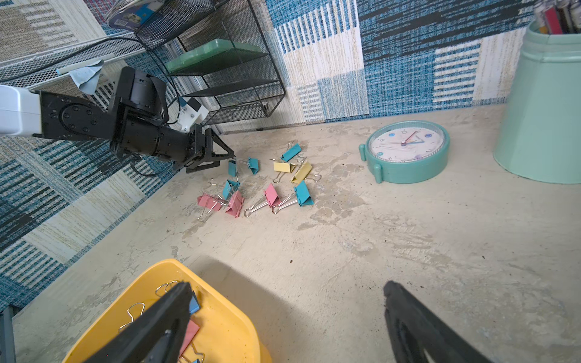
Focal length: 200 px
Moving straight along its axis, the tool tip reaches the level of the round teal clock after 0.261m.
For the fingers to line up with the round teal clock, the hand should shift 0.192m to the right.
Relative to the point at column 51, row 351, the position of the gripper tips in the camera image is higher.
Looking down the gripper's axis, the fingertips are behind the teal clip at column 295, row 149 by 0.436m.
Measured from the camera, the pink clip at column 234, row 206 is 0.427m away.
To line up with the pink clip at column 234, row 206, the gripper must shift left.
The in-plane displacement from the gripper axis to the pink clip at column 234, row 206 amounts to 0.112m to the left and 0.148m down.
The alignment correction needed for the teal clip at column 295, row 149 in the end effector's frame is 0.017m to the right and 0.079m down.
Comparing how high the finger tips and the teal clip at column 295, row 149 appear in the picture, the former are lower.
